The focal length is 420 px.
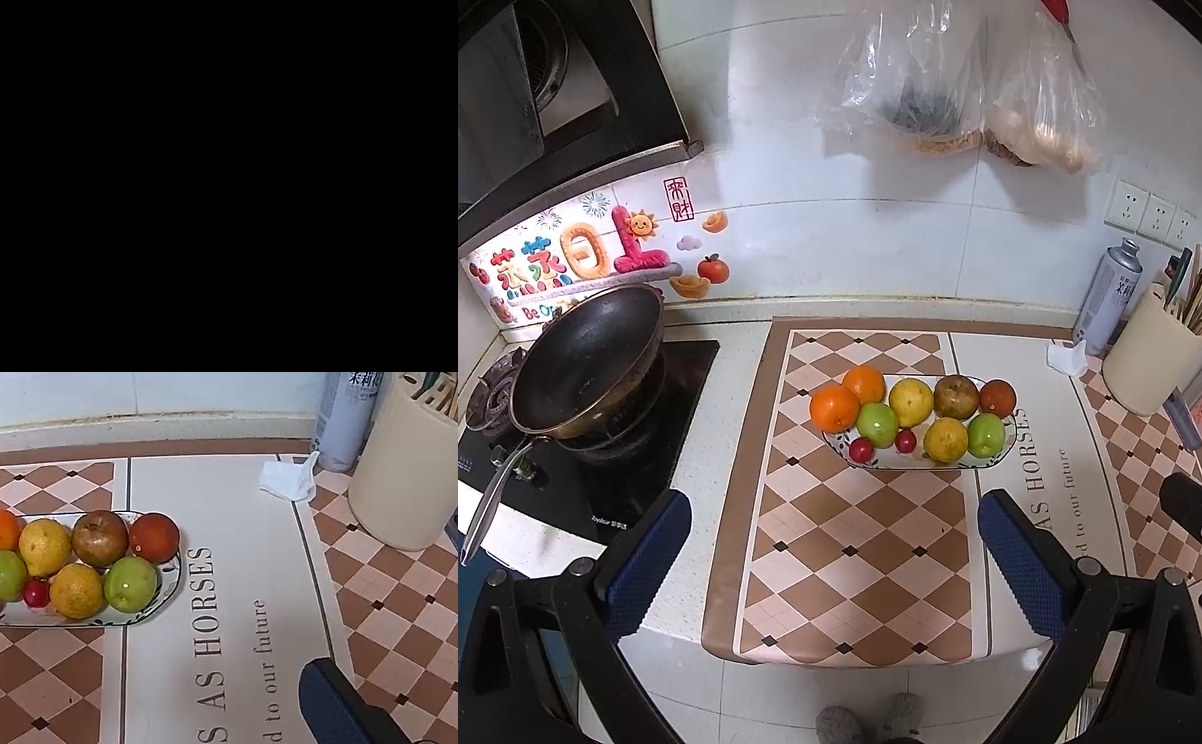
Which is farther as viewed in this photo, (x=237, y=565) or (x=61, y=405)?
(x=61, y=405)

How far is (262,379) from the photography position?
1.919ft

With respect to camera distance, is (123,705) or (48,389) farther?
(48,389)

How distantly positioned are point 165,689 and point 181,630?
0.228 ft

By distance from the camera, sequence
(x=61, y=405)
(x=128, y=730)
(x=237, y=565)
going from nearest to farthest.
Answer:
1. (x=128, y=730)
2. (x=237, y=565)
3. (x=61, y=405)

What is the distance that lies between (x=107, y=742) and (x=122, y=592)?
0.498 feet

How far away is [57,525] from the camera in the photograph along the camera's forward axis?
0.443 metres

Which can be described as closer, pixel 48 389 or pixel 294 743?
pixel 294 743

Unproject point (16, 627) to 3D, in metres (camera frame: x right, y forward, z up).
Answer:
(-0.233, 0.426, -0.081)

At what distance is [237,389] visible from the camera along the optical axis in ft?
1.949

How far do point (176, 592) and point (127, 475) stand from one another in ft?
0.673

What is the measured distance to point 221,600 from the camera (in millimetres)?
483

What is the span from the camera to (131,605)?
421mm

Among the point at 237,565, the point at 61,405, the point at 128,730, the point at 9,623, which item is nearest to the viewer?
the point at 128,730

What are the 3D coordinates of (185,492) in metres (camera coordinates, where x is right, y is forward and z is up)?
(-0.059, 0.577, 0.090)

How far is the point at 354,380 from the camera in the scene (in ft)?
1.663

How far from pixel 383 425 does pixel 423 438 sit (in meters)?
0.063

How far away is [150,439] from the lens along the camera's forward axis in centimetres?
62.8

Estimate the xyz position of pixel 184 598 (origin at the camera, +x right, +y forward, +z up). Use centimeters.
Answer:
(-4.9, 47.8, -4.6)

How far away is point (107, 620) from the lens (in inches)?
16.86

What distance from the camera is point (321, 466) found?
636 millimetres

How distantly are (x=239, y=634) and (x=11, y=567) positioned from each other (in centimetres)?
26.0

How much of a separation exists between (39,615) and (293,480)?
38.3cm
